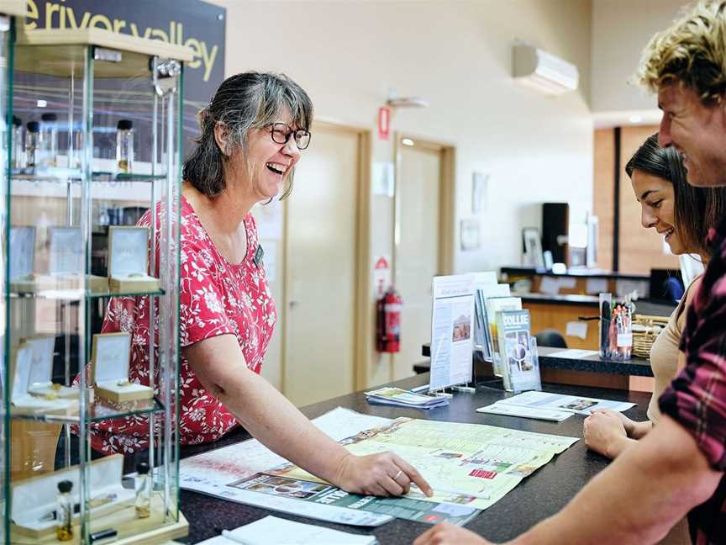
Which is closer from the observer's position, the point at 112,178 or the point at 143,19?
the point at 112,178

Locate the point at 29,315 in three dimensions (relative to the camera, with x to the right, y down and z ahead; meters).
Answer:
(-0.47, 0.06, 1.18)

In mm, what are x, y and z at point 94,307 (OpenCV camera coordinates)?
(-438, 57, 1350)

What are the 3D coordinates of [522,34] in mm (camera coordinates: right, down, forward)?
(1632, -2442, 8477)

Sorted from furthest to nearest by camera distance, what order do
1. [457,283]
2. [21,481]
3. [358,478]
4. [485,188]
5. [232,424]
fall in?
[485,188]
[457,283]
[232,424]
[358,478]
[21,481]

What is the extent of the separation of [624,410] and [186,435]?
1.26 meters

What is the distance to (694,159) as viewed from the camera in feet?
3.52

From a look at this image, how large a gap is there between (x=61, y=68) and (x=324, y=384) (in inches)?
184

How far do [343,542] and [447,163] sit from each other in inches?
245

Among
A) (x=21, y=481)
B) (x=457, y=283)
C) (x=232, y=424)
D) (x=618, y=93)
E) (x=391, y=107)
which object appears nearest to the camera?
(x=21, y=481)

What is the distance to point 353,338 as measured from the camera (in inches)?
241

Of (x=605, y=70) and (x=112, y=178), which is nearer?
(x=112, y=178)

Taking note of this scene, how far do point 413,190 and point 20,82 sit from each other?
18.6 feet

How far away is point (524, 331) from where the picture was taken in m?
2.73

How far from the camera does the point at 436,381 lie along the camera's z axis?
251 cm

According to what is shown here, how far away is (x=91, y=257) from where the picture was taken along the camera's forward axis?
4.09ft

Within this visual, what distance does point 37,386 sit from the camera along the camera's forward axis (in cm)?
121

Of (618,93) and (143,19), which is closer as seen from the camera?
(143,19)

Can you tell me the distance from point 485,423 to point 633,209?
9.67m

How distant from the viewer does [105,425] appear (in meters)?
1.50

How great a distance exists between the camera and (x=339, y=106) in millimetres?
5703

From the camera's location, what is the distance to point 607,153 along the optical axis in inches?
444

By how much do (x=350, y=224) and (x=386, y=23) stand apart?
1.55 m
